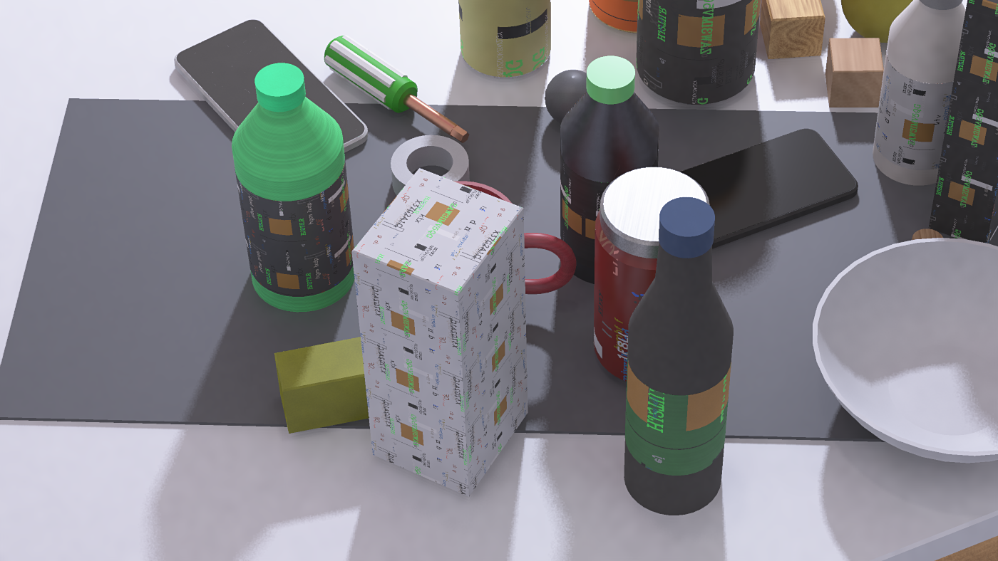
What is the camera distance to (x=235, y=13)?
5.585ft

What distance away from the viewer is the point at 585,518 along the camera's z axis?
4.537 feet

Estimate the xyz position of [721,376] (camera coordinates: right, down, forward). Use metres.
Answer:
(0.127, 0.055, 1.302)

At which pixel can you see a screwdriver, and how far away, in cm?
(383, 82), 160.8 cm

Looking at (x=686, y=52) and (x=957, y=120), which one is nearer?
(x=957, y=120)

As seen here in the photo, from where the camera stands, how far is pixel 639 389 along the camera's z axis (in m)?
1.312

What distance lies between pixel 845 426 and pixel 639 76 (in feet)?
1.138

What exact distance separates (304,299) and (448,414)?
0.188 meters

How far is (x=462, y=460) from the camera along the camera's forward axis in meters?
1.368

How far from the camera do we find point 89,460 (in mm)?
1422

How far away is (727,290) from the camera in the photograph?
1501 mm

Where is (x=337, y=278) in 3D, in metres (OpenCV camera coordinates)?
(-0.105, -0.001, 1.488)

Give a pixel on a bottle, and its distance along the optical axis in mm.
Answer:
(601, 151), 1421 mm

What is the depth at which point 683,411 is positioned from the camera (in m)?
1.309

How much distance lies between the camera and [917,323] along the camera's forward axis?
4.811ft

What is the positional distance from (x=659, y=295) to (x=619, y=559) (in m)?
0.186

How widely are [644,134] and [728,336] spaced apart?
18.8 centimetres

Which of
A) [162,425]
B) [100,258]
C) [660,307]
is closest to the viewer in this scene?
[660,307]

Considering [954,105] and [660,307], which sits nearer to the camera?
[660,307]
